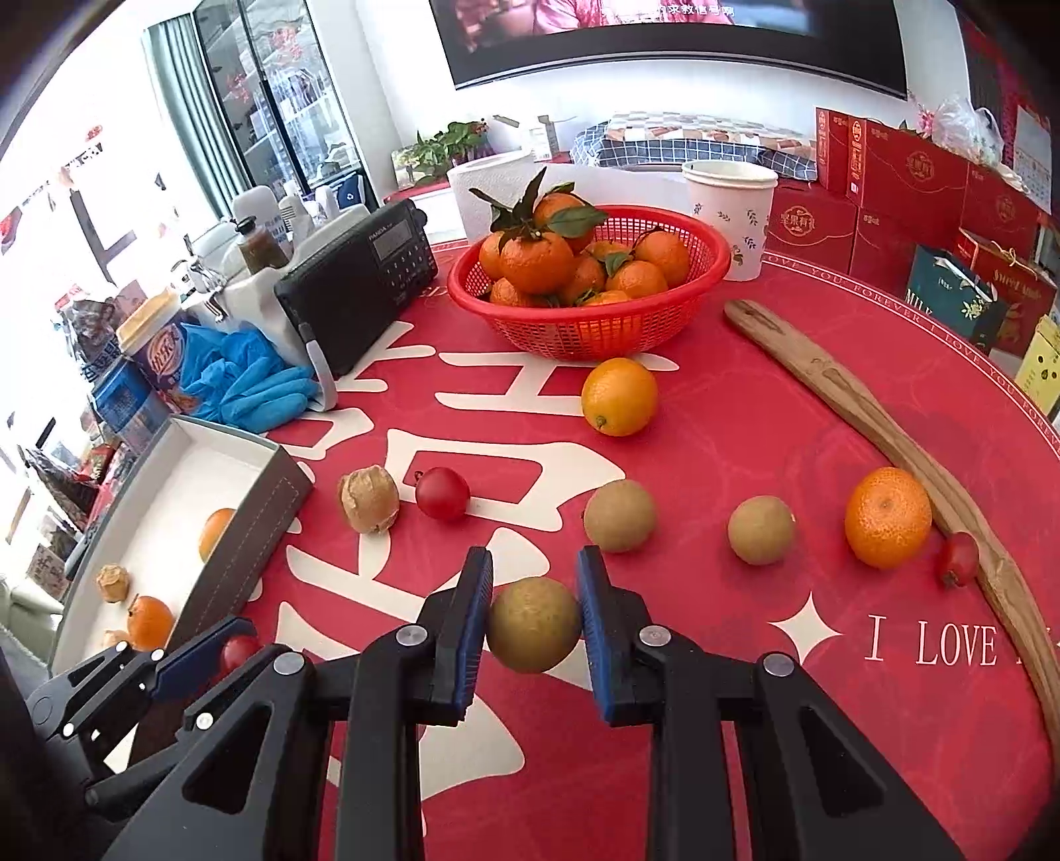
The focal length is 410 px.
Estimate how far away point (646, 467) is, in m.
0.171
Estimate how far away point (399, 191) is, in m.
1.595
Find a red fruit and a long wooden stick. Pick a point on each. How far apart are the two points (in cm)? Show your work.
Red fruit: at (443, 495), depth ≈ 16.3 cm
Long wooden stick: at (826, 378), depth ≈ 16.9 cm
Gap in the image plane ≈ 19.5 cm
Depth gap = 16.9 - 16.3 = 0.6 cm
Distance = √(gap in the image plane² + depth gap²) = √(19.5² + 0.6²) = 19.5 cm
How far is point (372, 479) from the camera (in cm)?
16.9
